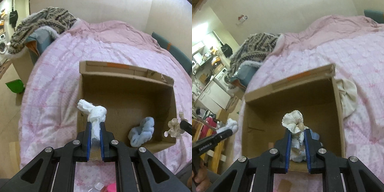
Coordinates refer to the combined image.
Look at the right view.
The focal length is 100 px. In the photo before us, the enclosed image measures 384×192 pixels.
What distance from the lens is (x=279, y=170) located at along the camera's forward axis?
0.060 meters

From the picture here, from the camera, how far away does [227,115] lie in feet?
6.809

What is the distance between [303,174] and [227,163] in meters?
1.500

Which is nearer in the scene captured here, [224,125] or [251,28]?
[251,28]

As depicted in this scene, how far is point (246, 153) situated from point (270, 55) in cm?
79.8

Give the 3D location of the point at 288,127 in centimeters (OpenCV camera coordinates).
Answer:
(0.1, 3.6, 11.5)

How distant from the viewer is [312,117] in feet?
0.942

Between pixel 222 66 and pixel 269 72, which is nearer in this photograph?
pixel 269 72

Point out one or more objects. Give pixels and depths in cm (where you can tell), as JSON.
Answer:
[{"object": "cardboard tube", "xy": [284, 184], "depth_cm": 20.9}, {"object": "cream lace-edged cloth", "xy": [292, 121]}]

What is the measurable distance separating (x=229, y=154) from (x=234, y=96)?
184.6cm

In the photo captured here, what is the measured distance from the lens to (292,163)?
0.214 meters

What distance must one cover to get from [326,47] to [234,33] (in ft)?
5.445

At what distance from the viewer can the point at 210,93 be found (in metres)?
2.096

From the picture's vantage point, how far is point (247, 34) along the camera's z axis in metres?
1.435

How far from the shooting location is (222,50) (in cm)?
251.4

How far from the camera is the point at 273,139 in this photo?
33.3 centimetres

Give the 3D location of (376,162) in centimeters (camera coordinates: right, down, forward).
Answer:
(19.7, 14.6, 12.7)

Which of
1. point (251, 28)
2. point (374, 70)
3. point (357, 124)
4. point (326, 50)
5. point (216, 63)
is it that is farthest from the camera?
point (216, 63)
